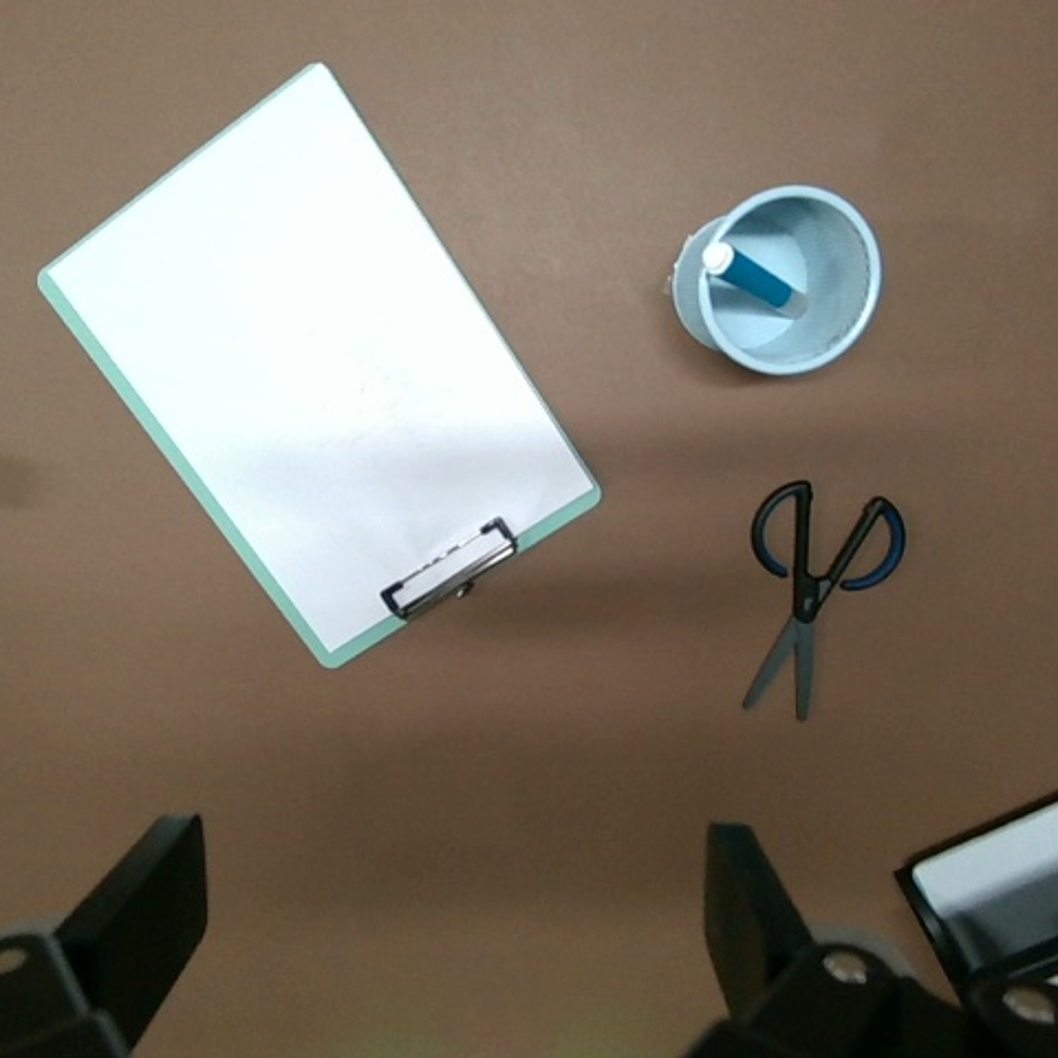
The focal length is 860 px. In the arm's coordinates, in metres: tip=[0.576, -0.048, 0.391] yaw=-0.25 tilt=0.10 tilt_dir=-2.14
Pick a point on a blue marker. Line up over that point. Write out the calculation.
Blue marker: pixel (761, 276)
Where the gripper would land: (515, 496)
Offset right in the image: about 0.132 m
Offset up in the image: about 0.129 m
Image right, in the arm's axes = (cos(yaw), sin(yaw)) = (cos(-0.25), sin(-0.25)) = (0.969, -0.247)
Image up, in the arm's axes = (-sin(yaw), cos(yaw)) = (0.247, 0.969)
Move = offset right * image right + offset up * image up = 0.132 * (0.969, -0.247) + 0.129 * (0.247, 0.969) = (0.160, 0.092) m
Goal = tip + move = (0.576, -0.048) + (0.160, 0.092) = (0.736, 0.044) m
Length of the move = sqrt(0.160^2 + 0.092^2) = 0.185 m
Lined up before moving (within 0.02 m)? 0.185 >= 0.02, so no
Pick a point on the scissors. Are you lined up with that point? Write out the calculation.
Scissors: pixel (810, 598)
Where the gripper would land: (515, 496)
Offset right in the image: about 0.192 m
Offset up in the image: about -0.069 m
Image right, in the arm's axes = (cos(yaw), sin(yaw)) = (cos(-0.25), sin(-0.25)) = (0.969, -0.247)
Image up, in the arm's axes = (-sin(yaw), cos(yaw)) = (0.247, 0.969)
Move = offset right * image right + offset up * image up = 0.192 * (0.969, -0.247) + (-0.069) * (0.247, 0.969) = (0.169, -0.114) m
Goal = tip + move = (0.576, -0.048) + (0.169, -0.114) = (0.745, -0.162) m
Length of the move = sqrt(0.169^2 + (-0.114)^2) = 0.204 m
Lined up (within 0.02 m)? 0.204 >= 0.02, so no
